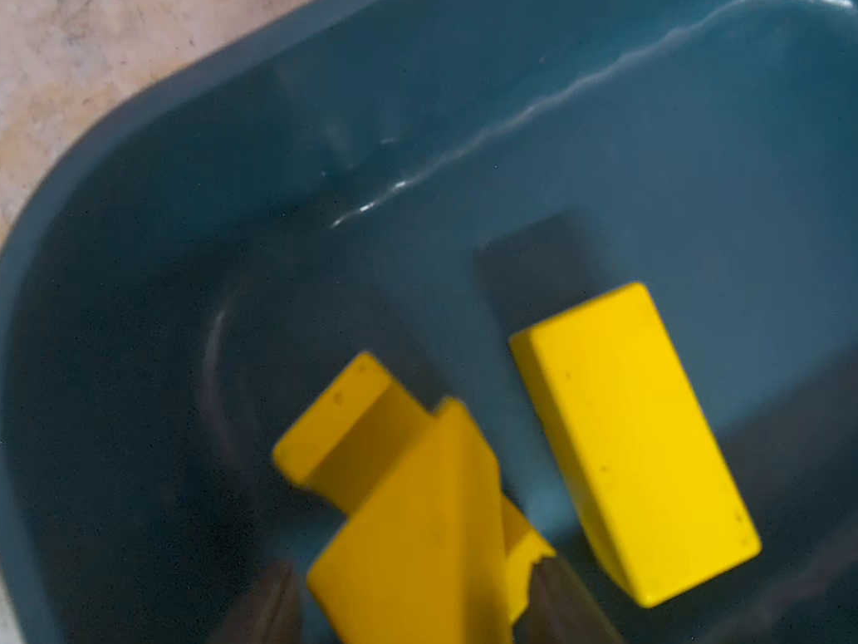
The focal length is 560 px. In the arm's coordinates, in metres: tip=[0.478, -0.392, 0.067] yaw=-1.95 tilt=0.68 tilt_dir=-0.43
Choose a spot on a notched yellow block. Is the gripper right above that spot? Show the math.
Notched yellow block: pixel (345, 435)
Going straight down, the gripper lands at: (408, 588)
Error right in the image ≈ -0.013 m
Error up in the image ≈ 0.023 m
Image right, in the arm's axes = (cos(yaw), sin(yaw)) = (cos(-1.95), sin(-1.95)) = (-0.370, -0.929)
Image up, in the arm's axes = (-sin(yaw), cos(yaw)) = (0.929, -0.370)
Move = error right × image right + error up × image up = -0.013 × (-0.370, -0.929) + 0.023 × (0.929, -0.370) = (0.026, 0.004) m
New position = tip + move = (0.478, -0.392) + (0.026, 0.004) = (0.504, -0.388) m
Length of the move = √(0.026² + 0.004²) = 0.026 m
Lined up (within 0.02 m)? 0.026 ≥ 0.02, so no
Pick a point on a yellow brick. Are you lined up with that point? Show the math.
Yellow brick: pixel (634, 444)
Going straight down, the gripper lands at: (408, 588)
Error right in the image ≈ 0.048 m
Error up in the image ≈ 0.021 m
Image right, in the arm's axes = (cos(yaw), sin(yaw)) = (cos(-1.95), sin(-1.95)) = (-0.370, -0.929)
Image up, in the arm's axes = (-sin(yaw), cos(yaw)) = (0.929, -0.370)
Move = error right × image right + error up × image up = 0.048 × (-0.370, -0.929) + 0.021 × (0.929, -0.370) = (0.002, -0.052) m
New position = tip + move = (0.478, -0.392) + (0.002, -0.052) = (0.480, -0.444) m
Length of the move = √(0.002² + (-0.052)²) = 0.052 m
Lined up (within 0.02 m)? 0.052 ≥ 0.02, so no
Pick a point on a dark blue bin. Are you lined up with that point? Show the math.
Dark blue bin: pixel (208, 71)
Going straight down, the gripper lands at: (408, 588)
Error right in the image ≈ -0.033 m
Error up in the image ≈ 0.078 m
Image right, in the arm's axes = (cos(yaw), sin(yaw)) = (cos(-1.95), sin(-1.95)) = (-0.370, -0.929)
Image up, in the arm's axes = (-sin(yaw), cos(yaw)) = (0.929, -0.370)
Move = error right × image right + error up × image up = -0.033 × (-0.370, -0.929) + 0.078 × (0.929, -0.370) = (0.085, 0.002) m
New position = tip + move = (0.478, -0.392) + (0.085, 0.002) = (0.563, -0.390) m
Length of the move = √(0.085² + 0.002²) = 0.085 m
Lined up (within 0.02 m)? 0.085 ≥ 0.02, so no
